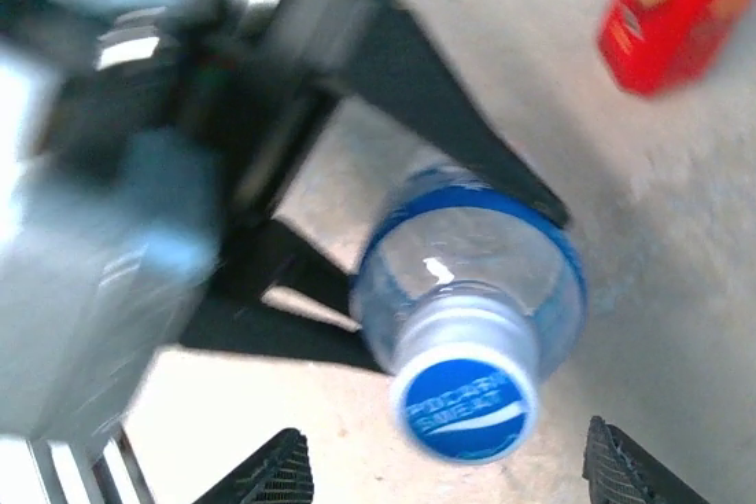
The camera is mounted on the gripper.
**Would cropping away the left half of this picture keep the red bottle at pixel x=681, y=0 in view? Format: JSON**
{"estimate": "yes"}

**Would a gripper entering from the left border of the photo reach the red bottle at pixel x=681, y=0 sooner than one entering from the right border? Format: JSON**
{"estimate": "no"}

